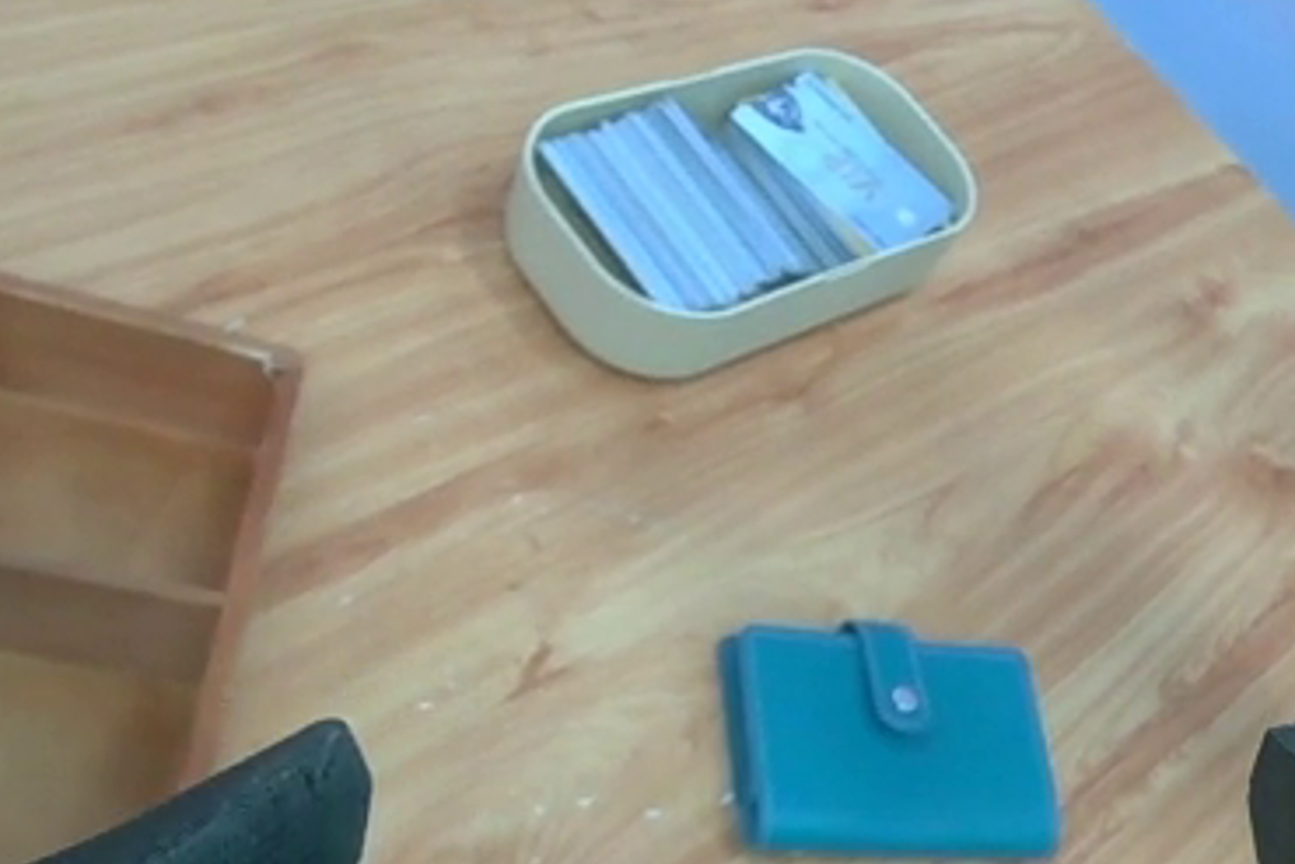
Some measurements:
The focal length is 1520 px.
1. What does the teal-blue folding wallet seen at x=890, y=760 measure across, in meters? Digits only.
0.077
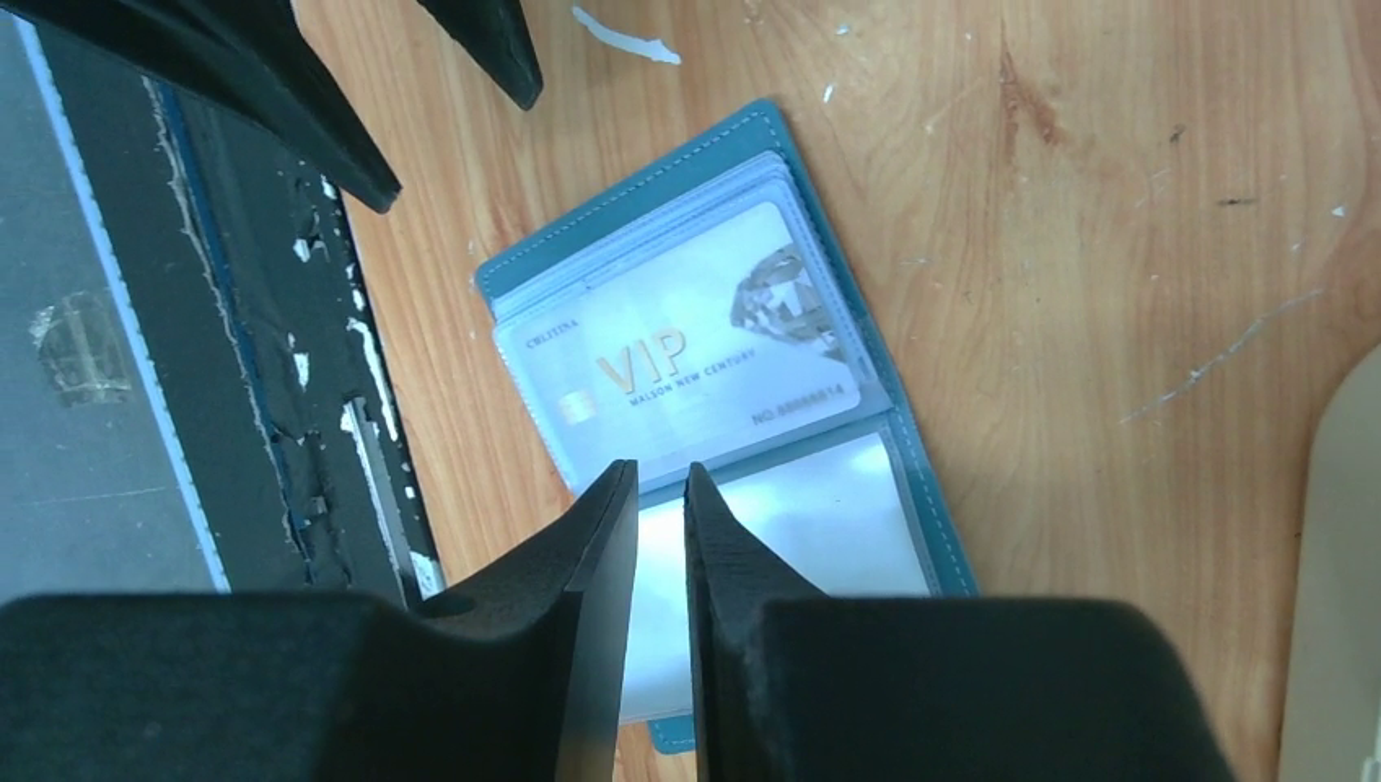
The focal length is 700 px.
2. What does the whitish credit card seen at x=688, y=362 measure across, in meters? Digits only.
0.054
